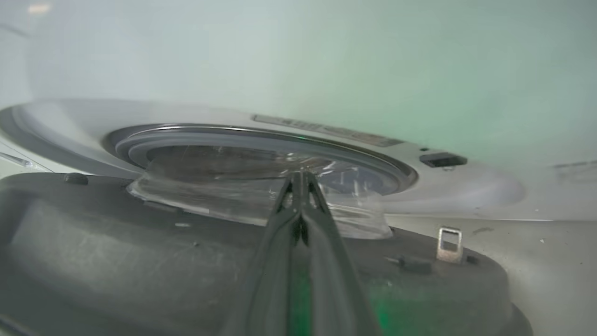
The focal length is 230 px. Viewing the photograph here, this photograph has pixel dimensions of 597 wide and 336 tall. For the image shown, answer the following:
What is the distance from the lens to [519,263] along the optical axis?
442mm

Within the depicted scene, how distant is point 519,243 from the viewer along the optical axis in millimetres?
448

